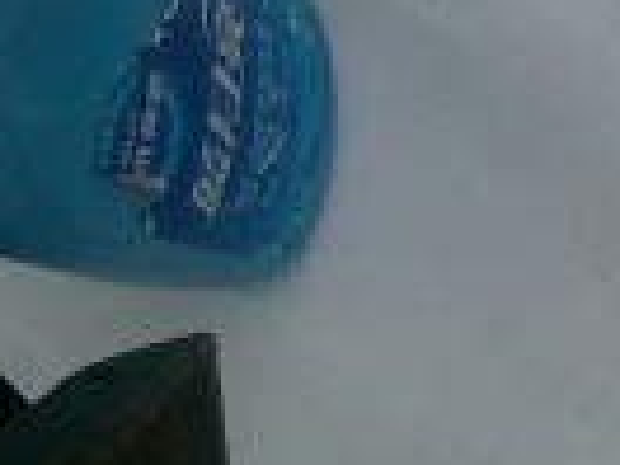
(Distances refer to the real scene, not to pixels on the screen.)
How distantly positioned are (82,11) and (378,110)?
142 millimetres

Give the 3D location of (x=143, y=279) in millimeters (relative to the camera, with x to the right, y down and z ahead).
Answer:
(-38, 12, 265)

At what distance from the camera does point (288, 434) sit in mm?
326

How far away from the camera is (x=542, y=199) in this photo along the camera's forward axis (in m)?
0.30

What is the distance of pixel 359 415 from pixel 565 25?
133mm

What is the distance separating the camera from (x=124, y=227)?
0.722ft

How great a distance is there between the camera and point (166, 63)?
0.22 meters

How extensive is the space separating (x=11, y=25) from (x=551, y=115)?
171mm

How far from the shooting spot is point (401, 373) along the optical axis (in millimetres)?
314

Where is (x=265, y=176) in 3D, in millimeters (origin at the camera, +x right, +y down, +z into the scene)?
(-10, -14, 267)

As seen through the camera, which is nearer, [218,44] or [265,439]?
[218,44]

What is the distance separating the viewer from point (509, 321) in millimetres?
303

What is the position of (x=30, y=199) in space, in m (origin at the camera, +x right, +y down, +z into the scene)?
(-0.045, -0.005, 0.193)

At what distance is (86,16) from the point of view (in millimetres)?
191

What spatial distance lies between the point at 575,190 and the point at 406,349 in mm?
71

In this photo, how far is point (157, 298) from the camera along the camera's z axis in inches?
13.48

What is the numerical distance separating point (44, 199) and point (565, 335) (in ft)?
0.53

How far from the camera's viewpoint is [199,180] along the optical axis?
0.778 ft

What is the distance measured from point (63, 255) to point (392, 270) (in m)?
0.12
